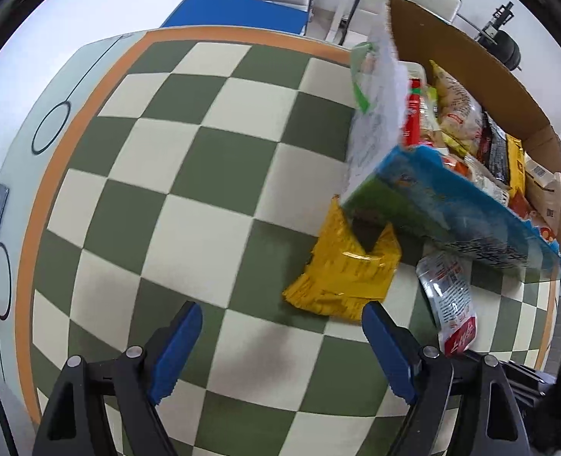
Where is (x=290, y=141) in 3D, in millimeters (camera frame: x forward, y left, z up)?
(212, -10, 81)

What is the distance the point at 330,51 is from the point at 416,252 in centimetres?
28.9

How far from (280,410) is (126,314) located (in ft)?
0.49

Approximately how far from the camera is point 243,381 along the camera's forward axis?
154 millimetres

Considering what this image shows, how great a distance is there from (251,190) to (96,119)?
227 millimetres

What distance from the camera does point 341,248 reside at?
15.3 cm

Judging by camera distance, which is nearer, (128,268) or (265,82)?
(128,268)

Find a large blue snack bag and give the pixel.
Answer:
[451,212]

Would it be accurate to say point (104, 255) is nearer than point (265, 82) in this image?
Yes

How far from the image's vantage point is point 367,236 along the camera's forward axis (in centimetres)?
19.4

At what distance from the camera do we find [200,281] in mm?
171

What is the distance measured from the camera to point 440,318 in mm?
179

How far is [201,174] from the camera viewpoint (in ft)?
0.64

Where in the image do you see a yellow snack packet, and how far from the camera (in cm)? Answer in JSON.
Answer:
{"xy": [344, 280], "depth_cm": 15.6}

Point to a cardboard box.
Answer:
[482, 81]

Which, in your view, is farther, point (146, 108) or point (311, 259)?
point (146, 108)

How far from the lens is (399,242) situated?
197mm

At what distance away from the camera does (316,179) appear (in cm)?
20.4

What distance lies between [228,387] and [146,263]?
0.12 meters

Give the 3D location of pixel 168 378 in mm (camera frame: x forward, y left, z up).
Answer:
(65, 41, -54)
